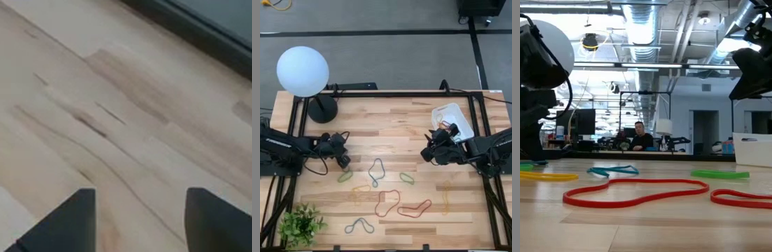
[request] what depth is the point at <124, 188> at
[inches] Tell me briefly.
[reply] I'd say 11.3 inches.
[request] What distance separates the point at <52, 52> from the camera? [inches] Tell me briefly.
[reply] 14.3 inches.
[request] Quick one: the point at <46, 239> or the point at <198, 46>, which is farther out from the camera? Tell me briefly.
[reply] The point at <198, 46> is farther.
[request] depth from camera for the point at <34, 195>
[inches] Tell me briefly.
[reply] Depth: 10.6 inches.
[request] Can you tell how far the point at <206, 111> is from the camera? [inches] Tell me briefly.
[reply] About 13.9 inches from the camera.
[request] In this picture, how far from the camera is the point at <146, 94>? [inches] Tell me briefly.
[reply] Depth: 13.9 inches.
[request] Now find how far the point at <198, 46> is from the point at <206, 111>. [inches] Tell me briefly.
[reply] Roughly 3.2 inches.
